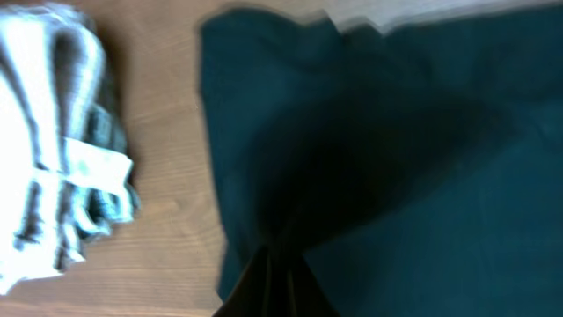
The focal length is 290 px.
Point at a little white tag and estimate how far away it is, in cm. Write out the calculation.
Pixel: (100, 166)
Edges: (88, 187), (99, 148)
Span in the image = √((99 - 88)² + (187 - 148)²) = 41 px
Actual span ≈ 3.7 cm
Distance from the camera = focal length × actual span / span in the image = 290 × 3.7 / 41 = 26.2 cm
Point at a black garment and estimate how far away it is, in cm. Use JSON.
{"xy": [385, 136], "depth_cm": 21.6}
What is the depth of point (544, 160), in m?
0.182
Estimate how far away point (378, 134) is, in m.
0.218
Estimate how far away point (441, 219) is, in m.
0.210
